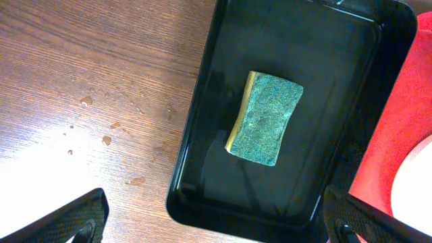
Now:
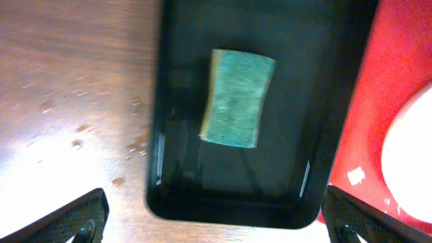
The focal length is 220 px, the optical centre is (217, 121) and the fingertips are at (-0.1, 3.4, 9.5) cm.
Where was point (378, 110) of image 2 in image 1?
[392, 148]
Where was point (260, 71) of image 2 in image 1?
[291, 96]
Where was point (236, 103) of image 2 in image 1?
[264, 122]
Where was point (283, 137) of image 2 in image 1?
[302, 160]
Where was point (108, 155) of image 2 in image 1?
[134, 155]
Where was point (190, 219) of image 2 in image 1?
[204, 227]
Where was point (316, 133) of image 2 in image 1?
[334, 161]
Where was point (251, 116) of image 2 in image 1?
[276, 136]
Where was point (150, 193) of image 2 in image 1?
[170, 195]
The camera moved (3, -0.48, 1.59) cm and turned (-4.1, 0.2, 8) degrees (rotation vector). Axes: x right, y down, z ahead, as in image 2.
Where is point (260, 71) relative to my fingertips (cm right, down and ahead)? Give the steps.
In image 1: (291, 96)
Lens distortion: small
Without the rotation = (291, 96) rotated by (4.1, -0.2, -8) degrees = (286, 70)
Parallax in x = 286 − 260 = 26 px
Pixels from centre = 286 − 217 = 69 px
Depth = (focal length × move right − pixels from centre × move ahead) / parallax = (220 × 3 − 69 × 1.59) / 26 = (660 − 109.71) / 26 = 550.29 / 26 = 21.2 cm
Right of the camera = (x − centre x) × depth / focal length = (260 − 217) × 21.2 / 220 = 4.1 cm
Down from the camera = (y − centre y) × depth / focal length = (71 − 121) × 21.2 / 220 = -4.8 cm
Offset = (right, down, depth) − fingertips = (4.1, -4.8, 21.2) − (-0.1, 3.4, 9.5) = (4.2, -8.2, 11.7) cm
If I closed now, would that point be between the fingertips? no
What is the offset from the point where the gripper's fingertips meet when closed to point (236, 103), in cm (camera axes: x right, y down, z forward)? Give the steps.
In image 1: (264, 122)
Lens distortion: small
Without the rotation = (264, 122) rotated by (4.1, -0.2, -8) degrees = (262, 100)
Parallax in x = 262 − 236 = 26 px
Pixels from centre = 262 − 217 = 45 px
Depth = (focal length × move right − pixels from centre × move ahead) / parallax = (220 × 3 − 45 × 1.59) / 26 = (660 − 71.55) / 26 = 588.45 / 26 = 22.6 cm
Right of the camera = (x − centre x) × depth / focal length = (236 − 217) × 22.6 / 220 = 2.0 cm
Down from the camera = (y − centre y) × depth / focal length = (103 − 121) × 22.6 / 220 = -1.8 cm
Offset = (right, down, depth) − fingertips = (2.0, -1.8, 22.6) − (-0.1, 3.4, 9.5) = (2.1, -5.2, 13.1) cm
If I closed now, would that point be between the fingertips? no
